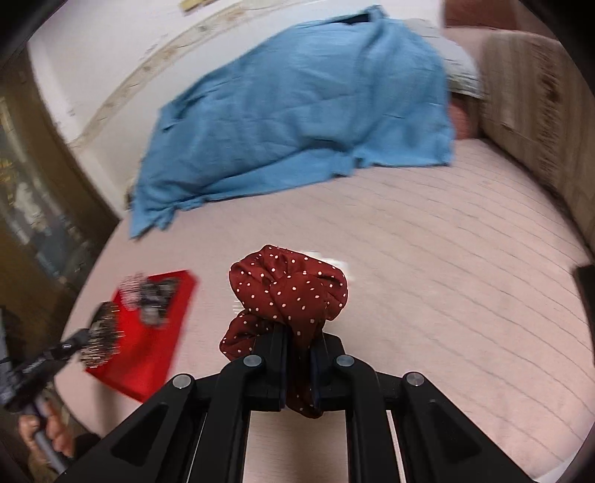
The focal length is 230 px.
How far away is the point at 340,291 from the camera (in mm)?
109

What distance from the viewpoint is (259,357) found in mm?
74

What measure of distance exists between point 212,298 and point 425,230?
347 millimetres

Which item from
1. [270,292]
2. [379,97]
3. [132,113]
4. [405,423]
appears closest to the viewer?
[405,423]

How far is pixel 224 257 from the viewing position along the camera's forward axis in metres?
0.406

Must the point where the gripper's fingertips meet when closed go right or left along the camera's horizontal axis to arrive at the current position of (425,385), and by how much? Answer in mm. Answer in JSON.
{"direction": "right", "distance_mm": 41}

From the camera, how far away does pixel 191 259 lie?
44.0 centimetres

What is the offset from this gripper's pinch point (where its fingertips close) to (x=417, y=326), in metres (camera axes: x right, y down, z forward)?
(0.135, 0.040, 0.088)

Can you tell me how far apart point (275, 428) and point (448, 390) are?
180mm

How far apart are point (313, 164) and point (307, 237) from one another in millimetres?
221

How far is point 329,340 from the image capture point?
8.6cm

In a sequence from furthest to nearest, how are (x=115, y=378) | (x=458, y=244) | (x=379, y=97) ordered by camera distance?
1. (x=379, y=97)
2. (x=115, y=378)
3. (x=458, y=244)

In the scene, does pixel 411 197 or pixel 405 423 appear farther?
pixel 411 197

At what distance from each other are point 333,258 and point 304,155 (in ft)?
0.978

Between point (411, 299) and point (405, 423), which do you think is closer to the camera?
point (405, 423)

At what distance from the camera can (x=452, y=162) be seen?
1.203 feet

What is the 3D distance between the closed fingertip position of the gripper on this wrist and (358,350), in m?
0.135

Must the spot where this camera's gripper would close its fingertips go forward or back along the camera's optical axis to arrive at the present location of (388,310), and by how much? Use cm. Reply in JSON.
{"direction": "forward", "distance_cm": 11.4}

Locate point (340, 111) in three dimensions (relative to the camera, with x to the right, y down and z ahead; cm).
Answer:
(10.0, -31.2, 41.0)

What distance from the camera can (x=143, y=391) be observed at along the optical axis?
0.826 feet

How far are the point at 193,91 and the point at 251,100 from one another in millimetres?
426

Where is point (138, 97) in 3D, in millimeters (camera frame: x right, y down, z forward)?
(-681, -702, 638)

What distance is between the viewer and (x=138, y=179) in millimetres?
647

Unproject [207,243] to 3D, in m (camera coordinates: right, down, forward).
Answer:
(-0.182, -0.027, 0.457)

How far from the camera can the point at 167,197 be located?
0.604 meters

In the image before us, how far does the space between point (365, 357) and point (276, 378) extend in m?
0.184

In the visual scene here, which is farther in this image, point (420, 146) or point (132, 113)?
point (132, 113)
